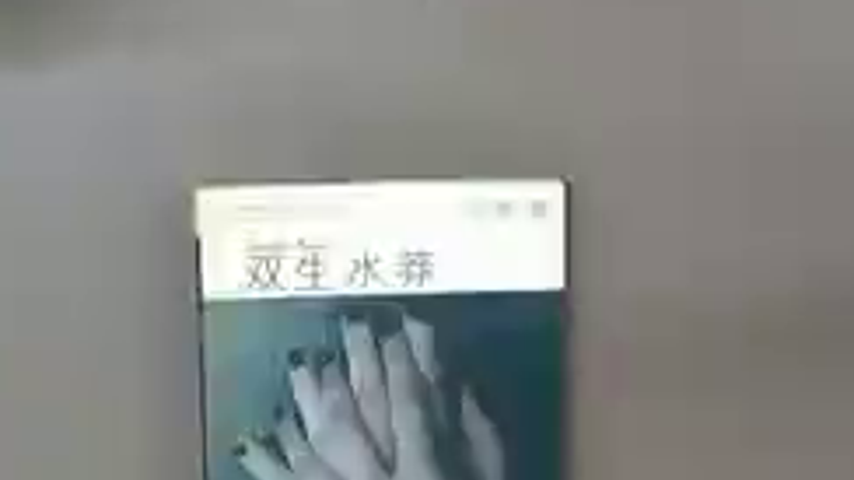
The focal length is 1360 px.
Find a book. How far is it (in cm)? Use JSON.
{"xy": [379, 317], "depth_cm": 61.5}
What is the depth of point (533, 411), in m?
0.63
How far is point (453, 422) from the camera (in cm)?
62.5
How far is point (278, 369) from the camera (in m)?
0.61
